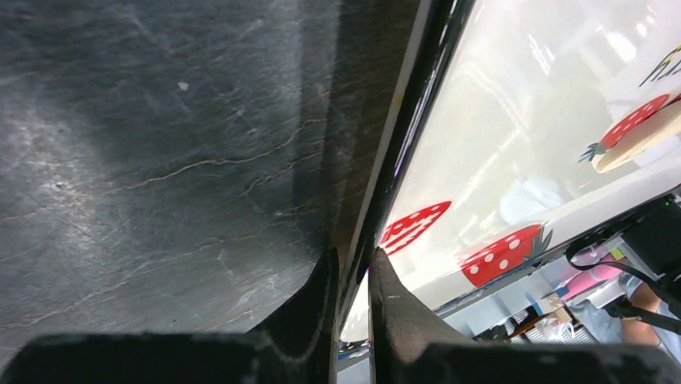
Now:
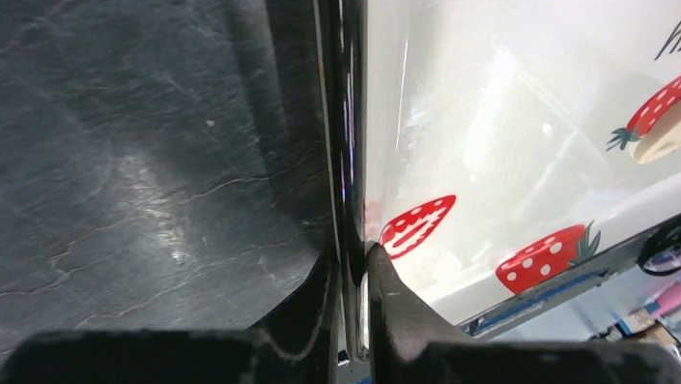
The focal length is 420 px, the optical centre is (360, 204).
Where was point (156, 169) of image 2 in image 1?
[101, 142]
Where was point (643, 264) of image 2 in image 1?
[572, 256]
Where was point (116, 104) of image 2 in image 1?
[49, 46]
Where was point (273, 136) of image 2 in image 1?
[260, 110]
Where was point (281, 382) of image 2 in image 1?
on the gripper
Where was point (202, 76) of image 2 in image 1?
[181, 20]
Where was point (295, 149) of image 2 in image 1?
[283, 127]
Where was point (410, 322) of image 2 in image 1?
on the gripper
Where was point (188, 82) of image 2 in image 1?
[161, 26]
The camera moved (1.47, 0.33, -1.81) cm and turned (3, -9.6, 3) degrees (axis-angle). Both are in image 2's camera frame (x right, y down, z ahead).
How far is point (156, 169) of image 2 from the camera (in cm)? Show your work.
Match in image 1: (101, 142)
Lens distortion: small
Corrected for the turn = (101, 142) rotated by (-3, 9.6, -3) degrees = (189, 179)
Shift in x = 189 - 156 = 33 px
Pixels from centre = 189 - 360 = -171 px
Depth = (focal length · move right - pixels from centre · move ahead) / shift = (420 · 1.47 - (-171) · (-1.81)) / 33 = (617.4 - 309.51) / 33 = 307.89 / 33 = 9.3 cm
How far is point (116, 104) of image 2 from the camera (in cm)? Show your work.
Match in image 1: (49, 46)
Lens distortion: small
Corrected for the turn = (49, 46) rotated by (-3, 9.6, -3) degrees = (144, 98)
Shift in x = 144 - 116 = 28 px
Pixels from centre = 144 - 360 = -216 px
Depth = (focal length · move right - pixels from centre · move ahead) / shift = (420 · 1.47 - (-216) · (-1.81)) / 28 = (617.4 - 390.96) / 28 = 226.44 / 28 = 8.1 cm
